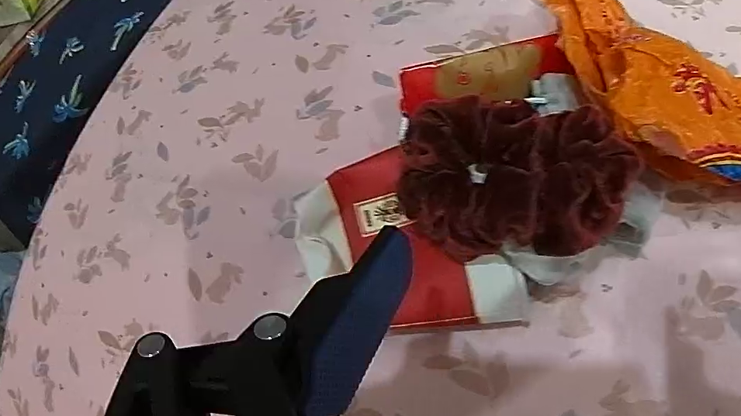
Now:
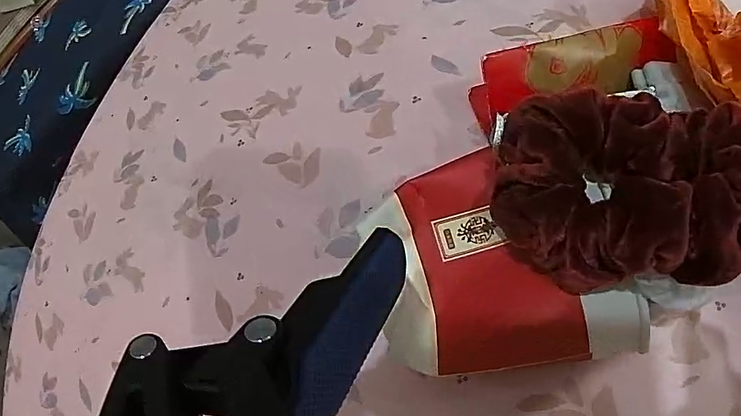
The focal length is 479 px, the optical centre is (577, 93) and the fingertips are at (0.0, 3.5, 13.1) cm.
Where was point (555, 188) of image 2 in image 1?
[438, 174]
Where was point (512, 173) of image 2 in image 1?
[409, 162]
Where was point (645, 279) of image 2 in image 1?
[512, 251]
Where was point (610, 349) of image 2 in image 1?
[496, 316]
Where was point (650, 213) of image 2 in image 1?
[501, 192]
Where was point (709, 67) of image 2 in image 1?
[596, 77]
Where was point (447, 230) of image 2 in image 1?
[366, 211]
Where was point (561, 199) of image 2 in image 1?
[440, 182]
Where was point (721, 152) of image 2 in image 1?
[573, 146]
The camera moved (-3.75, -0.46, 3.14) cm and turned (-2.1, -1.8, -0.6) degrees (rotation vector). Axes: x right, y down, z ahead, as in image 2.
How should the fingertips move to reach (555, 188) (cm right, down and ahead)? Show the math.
In image 1: (438, 174)
Lens distortion: small
Corrected for the turn = (438, 174) rotated by (2.1, 1.8, 0.6) degrees = (454, 154)
Disparity in x = 454 - 555 = -101 px
Pixels from centre = 454 - 577 = -123 px
Depth = (focal length × move right - pixels from centre × move ahead) / disparity = (479 × (-3.75) - (-123) × 3.14) / (-101) = (-1796.25 - (-386.22)) / (-101) = -1410.03 / (-101) = 14.0 cm
Right of the camera = (x - centre x) × depth / focal length = (555 - 577) × 14.0 / 479 = -0.6 cm
Down from the camera = (y - centre y) × depth / focal length = (188 - 93) × 14.0 / 479 = 2.8 cm
Offset = (right, down, depth) - fingertips = (-0.6, 2.8, 14.0) - (0.0, 3.5, 13.1) = (-0.6, -0.7, 0.9) cm
Between the fingers? maybe
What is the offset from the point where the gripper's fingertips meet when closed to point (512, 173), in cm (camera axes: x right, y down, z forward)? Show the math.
In image 1: (409, 162)
Lens distortion: too large to triangulate
Depth by eye ≈ 14.0 cm
Right of the camera = (x - centre x) × depth / focal length = (512 - 577) × 14.0 / 479 = -1.9 cm
Down from the camera = (y - centre y) × depth / focal length = (173 - 93) × 14.0 / 479 = 2.3 cm
Offset = (right, down, depth) - fingertips = (-1.9, 2.3, 14.0) - (0.0, 3.5, 13.1) = (-1.9, -1.2, 0.9) cm
Between the fingers? maybe
